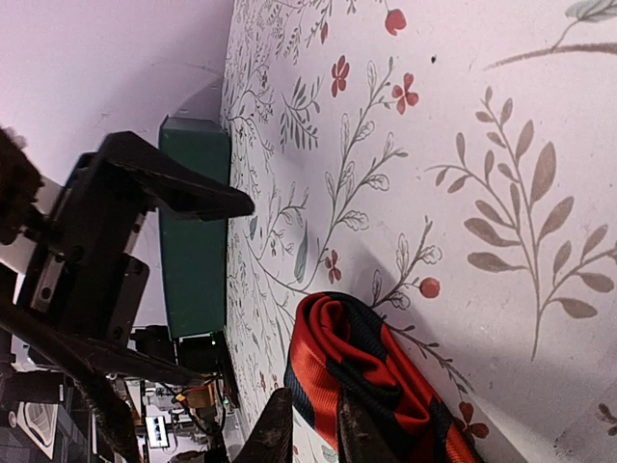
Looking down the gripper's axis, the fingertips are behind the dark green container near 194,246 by 28.0cm.
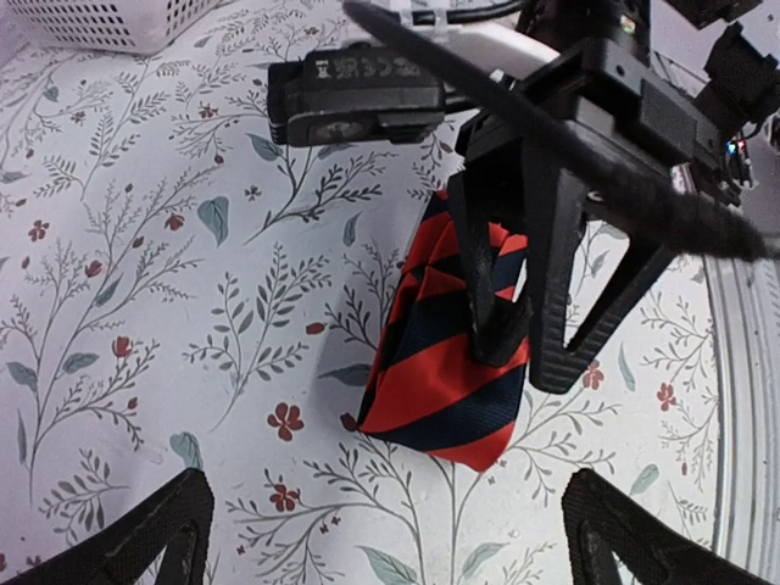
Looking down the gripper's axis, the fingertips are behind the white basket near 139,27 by 24.3cm.
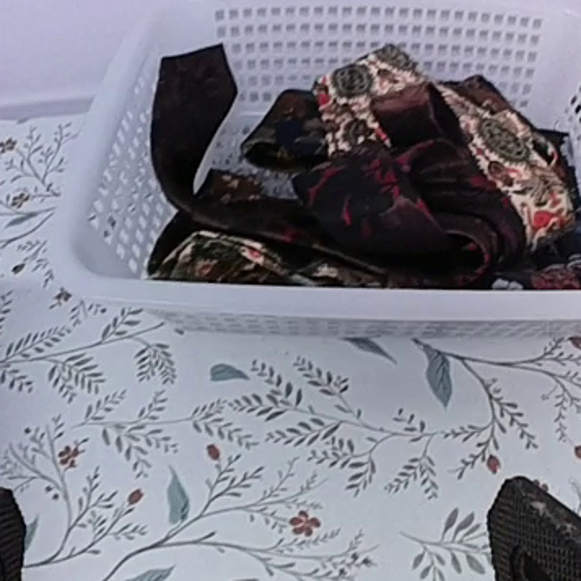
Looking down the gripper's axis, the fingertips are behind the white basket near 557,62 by 32.5cm.
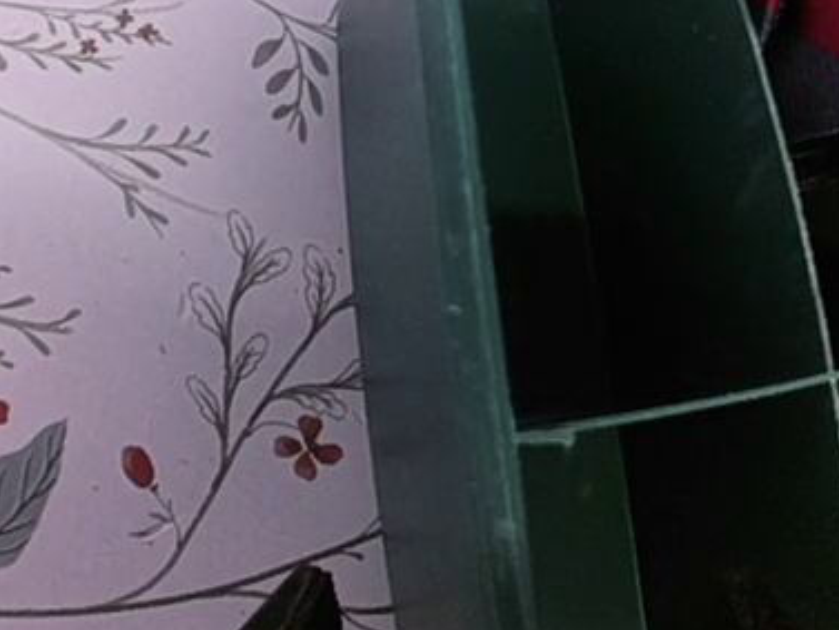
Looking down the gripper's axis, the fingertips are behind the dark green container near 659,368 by 5.7cm.
